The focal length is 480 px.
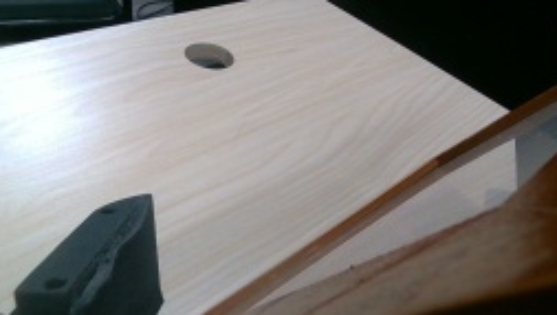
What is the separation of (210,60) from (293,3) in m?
0.19

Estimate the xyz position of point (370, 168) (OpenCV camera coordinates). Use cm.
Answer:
(7.9, 1.0, 41.0)

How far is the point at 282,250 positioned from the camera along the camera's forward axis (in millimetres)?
318

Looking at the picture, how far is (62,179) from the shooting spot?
0.32m

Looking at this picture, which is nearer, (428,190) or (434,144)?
(428,190)

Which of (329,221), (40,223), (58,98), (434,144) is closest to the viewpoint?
(40,223)

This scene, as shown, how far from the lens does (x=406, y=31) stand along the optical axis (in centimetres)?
107.6

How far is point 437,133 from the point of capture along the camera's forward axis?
0.48m

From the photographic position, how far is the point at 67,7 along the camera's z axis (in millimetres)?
960

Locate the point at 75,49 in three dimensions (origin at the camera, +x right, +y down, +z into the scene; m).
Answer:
(-0.184, -0.098, 0.440)

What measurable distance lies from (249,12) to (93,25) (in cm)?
54.9

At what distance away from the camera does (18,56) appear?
0.41m

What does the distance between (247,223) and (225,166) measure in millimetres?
59

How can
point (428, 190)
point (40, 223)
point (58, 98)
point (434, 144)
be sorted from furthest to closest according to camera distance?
point (434, 144)
point (58, 98)
point (428, 190)
point (40, 223)

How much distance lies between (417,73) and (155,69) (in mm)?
303

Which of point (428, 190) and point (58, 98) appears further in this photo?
point (58, 98)

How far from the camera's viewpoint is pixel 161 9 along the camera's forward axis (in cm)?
169.4

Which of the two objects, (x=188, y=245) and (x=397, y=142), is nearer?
(x=188, y=245)

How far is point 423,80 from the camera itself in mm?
561

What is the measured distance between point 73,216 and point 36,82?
0.498 feet

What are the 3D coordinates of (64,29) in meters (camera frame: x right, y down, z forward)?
(-0.426, -0.253, 0.968)

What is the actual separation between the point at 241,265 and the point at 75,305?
0.23 m

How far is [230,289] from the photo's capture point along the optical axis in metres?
0.28
